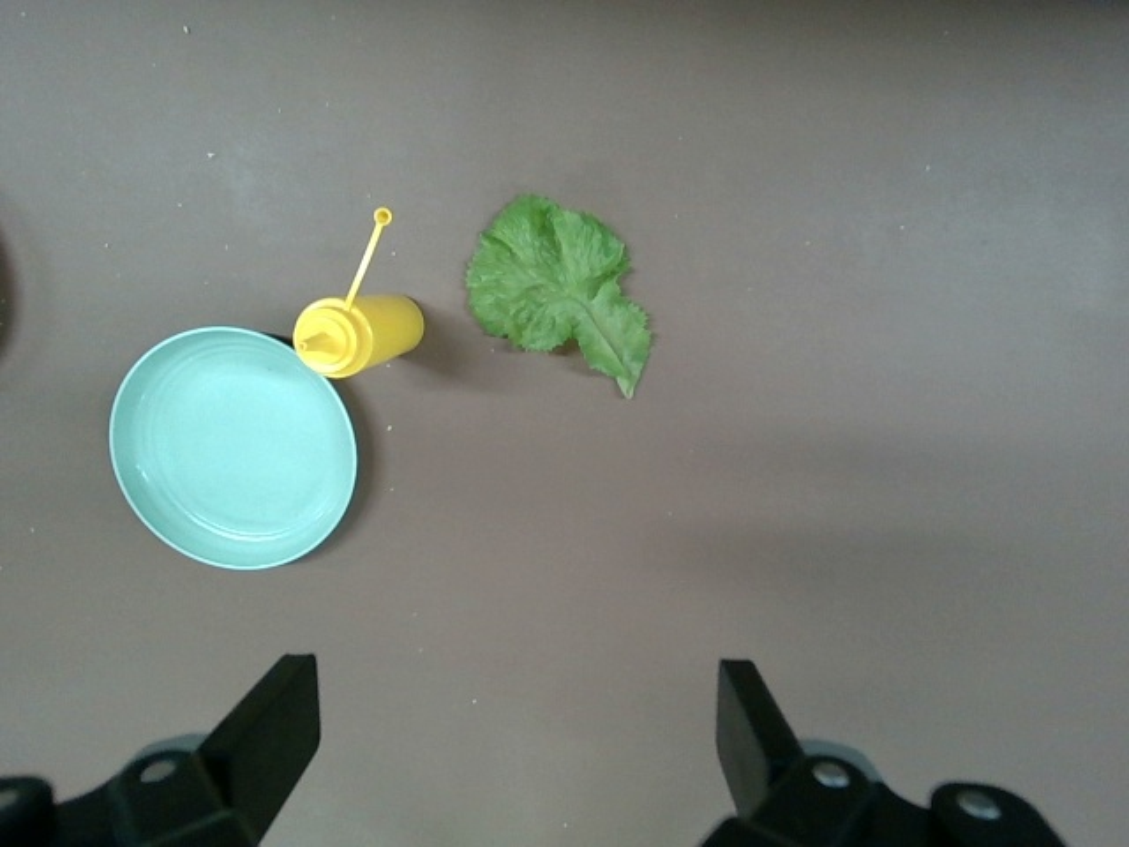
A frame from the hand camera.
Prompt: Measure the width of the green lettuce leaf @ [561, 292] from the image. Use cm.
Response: About 14.6 centimetres across.

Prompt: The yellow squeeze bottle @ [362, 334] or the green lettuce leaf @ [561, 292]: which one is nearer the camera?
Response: Looks like the yellow squeeze bottle.

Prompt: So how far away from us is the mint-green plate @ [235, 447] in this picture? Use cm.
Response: Its depth is about 55.8 centimetres.

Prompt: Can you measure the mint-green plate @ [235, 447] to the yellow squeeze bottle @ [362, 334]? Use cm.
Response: The distance is about 22.4 centimetres.

